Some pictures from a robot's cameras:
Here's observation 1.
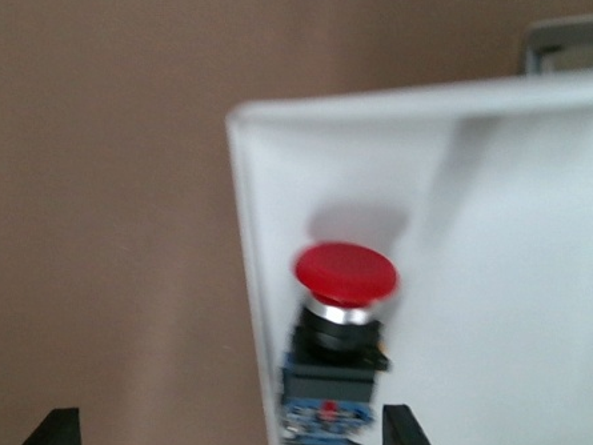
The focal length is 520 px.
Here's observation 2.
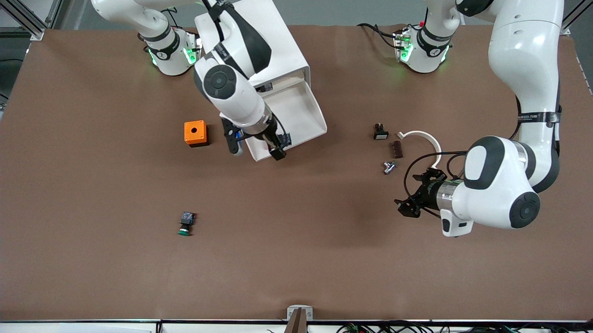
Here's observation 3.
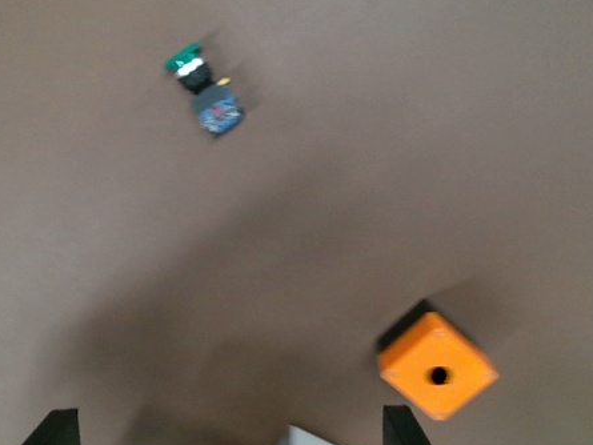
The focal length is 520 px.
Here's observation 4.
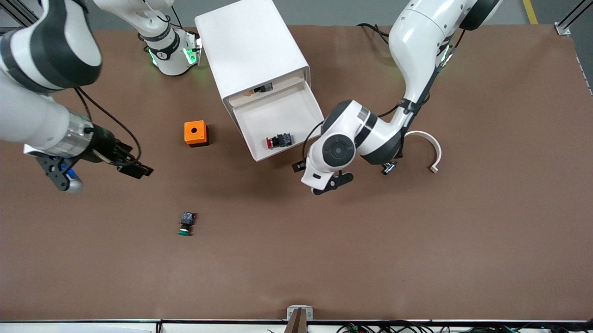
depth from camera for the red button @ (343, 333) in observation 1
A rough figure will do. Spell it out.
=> Twenty-eight centimetres
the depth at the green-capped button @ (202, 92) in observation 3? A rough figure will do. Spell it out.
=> Forty-four centimetres
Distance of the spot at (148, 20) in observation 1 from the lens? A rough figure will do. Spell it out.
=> Thirty-one centimetres
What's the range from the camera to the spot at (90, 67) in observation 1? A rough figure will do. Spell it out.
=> Thirty-two centimetres
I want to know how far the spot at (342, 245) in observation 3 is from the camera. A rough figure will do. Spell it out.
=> Fifty-two centimetres
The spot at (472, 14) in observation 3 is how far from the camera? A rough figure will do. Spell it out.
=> Forty-five centimetres
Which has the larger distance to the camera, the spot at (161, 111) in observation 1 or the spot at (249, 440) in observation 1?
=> The spot at (249, 440) in observation 1
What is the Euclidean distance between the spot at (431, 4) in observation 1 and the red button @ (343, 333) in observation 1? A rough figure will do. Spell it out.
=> Twenty centimetres
